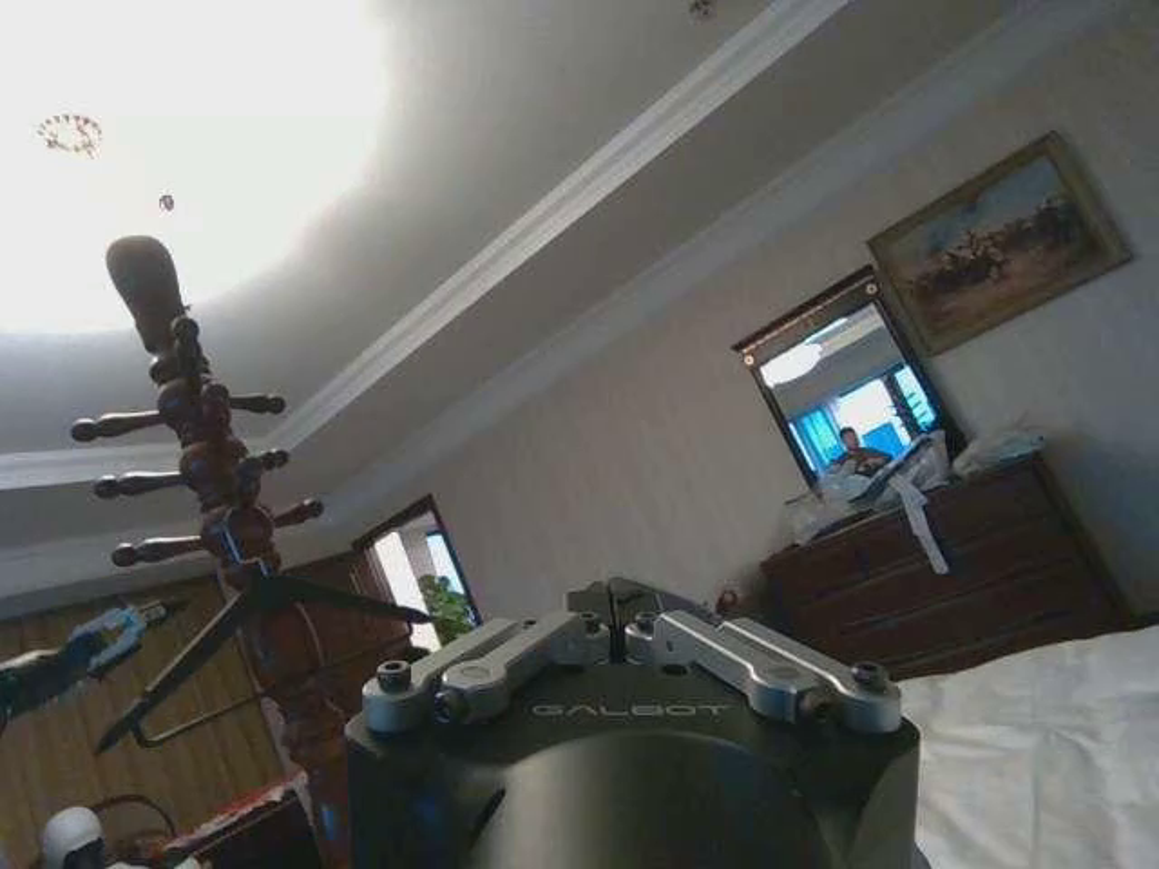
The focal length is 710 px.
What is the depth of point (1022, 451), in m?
2.60
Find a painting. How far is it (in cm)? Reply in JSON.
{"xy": [1024, 230], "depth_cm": 295.1}
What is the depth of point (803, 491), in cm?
353.5
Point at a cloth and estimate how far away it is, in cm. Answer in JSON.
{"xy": [1040, 737], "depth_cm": 106.3}
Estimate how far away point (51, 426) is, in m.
2.99
